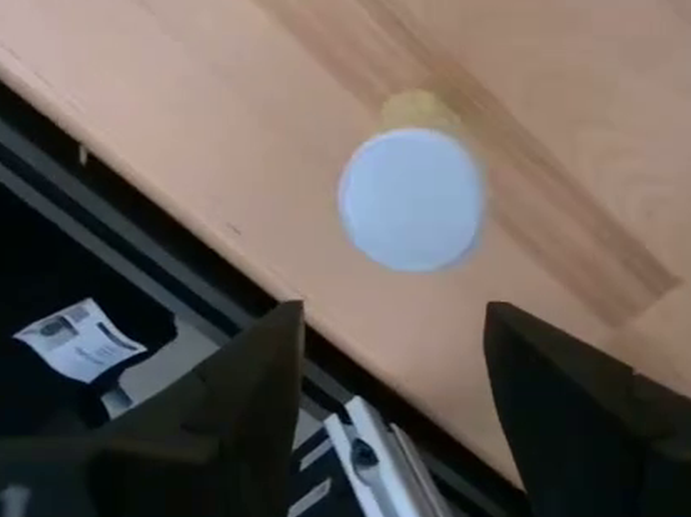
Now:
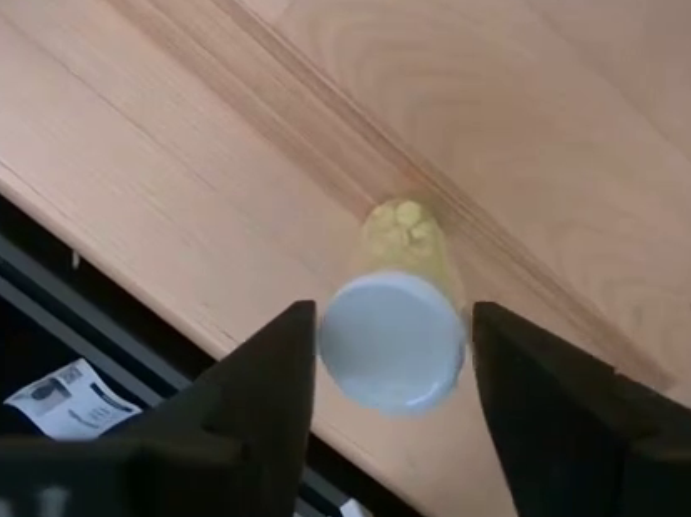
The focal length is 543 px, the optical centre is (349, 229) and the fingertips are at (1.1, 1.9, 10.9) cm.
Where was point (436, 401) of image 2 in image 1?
[451, 270]
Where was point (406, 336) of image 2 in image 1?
[428, 187]
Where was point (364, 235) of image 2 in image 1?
[378, 124]
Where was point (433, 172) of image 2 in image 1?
[449, 61]
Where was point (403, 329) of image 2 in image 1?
[425, 180]
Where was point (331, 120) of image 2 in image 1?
[347, 3]
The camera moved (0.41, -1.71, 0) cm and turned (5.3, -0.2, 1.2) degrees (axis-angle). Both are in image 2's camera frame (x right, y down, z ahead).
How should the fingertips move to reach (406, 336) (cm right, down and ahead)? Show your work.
Match in image 1: (428, 187)
Lens distortion: small
Corrected for the turn = (428, 187) rotated by (-5.3, 0.2, -1.2) degrees = (429, 236)
Shift in y = 236 - 336 = -100 px
Pixels from centre = 236 - 229 = 7 px
Depth = (focal length * move down - pixels from centre * move ahead) / shift = (543 * (-1.71) - 7 * 0) / (-100) = (-928.53 - 0) / (-100) = -928.53 / (-100) = 9.3 cm
Right of the camera = (x - centre x) * depth / focal length = (406 - 349) * 9.3 / 543 = 1.0 cm
Down from the camera = (y - centre y) * depth / focal length = (336 - 229) * 9.3 / 543 = 1.8 cm
Offset = (right, down, depth) - fingertips = (1.0, 1.8, 9.3) - (1.1, 1.9, 10.9) = (-0.1, -0.1, -1.6) cm
Between the fingers? yes
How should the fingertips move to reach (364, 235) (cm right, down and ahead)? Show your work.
Match in image 1: (378, 124)
Lens distortion: small
Corrected for the turn = (378, 124) rotated by (-5.3, 0.2, -1.2) degrees = (378, 175)
Shift in y = 175 - 235 = -60 px
Pixels from centre = 175 - 229 = -54 px
Depth = (focal length * move down - pixels from centre * move ahead) / shift = (543 * (-1.71) - (-54) * 0) / (-60) = (-928.53 - 0) / (-60) = -928.53 / (-60) = 15.5 cm
Right of the camera = (x - centre x) * depth / focal length = (364 - 349) * 15.5 / 543 = 0.4 cm
Down from the camera = (y - centre y) * depth / focal length = (235 - 229) * 15.5 / 543 = 0.2 cm
Offset = (right, down, depth) - fingertips = (0.4, 0.2, 15.5) - (1.1, 1.9, 10.9) = (-0.7, -1.7, 4.6) cm
Between the fingers? no
